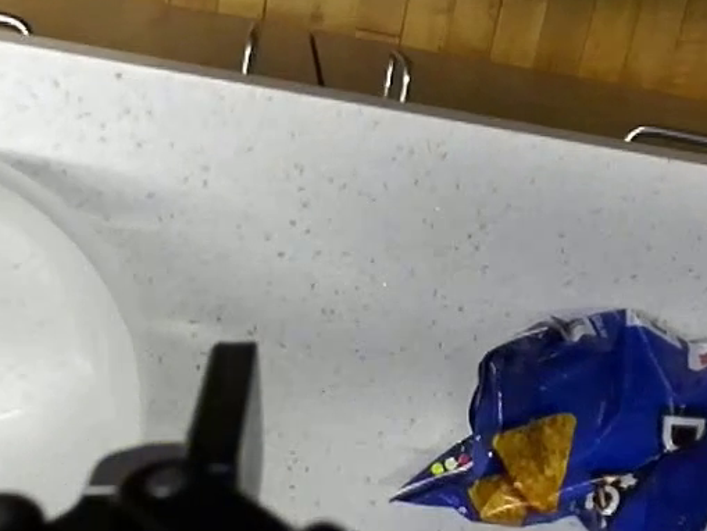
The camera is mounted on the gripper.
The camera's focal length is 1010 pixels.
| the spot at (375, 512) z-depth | 50.0cm |
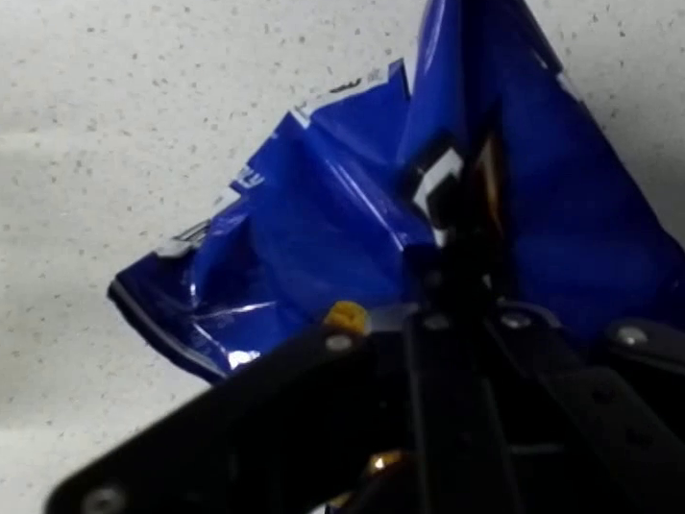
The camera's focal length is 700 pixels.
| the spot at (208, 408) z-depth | 10.4cm |
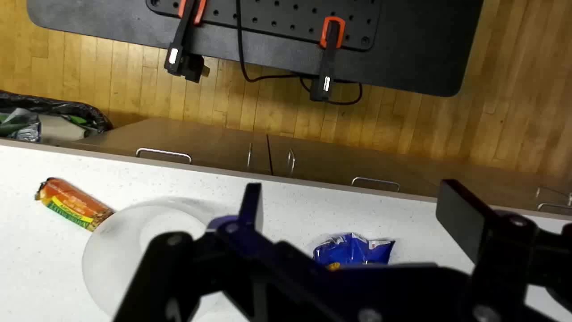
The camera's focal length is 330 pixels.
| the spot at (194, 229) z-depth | 54.8cm |
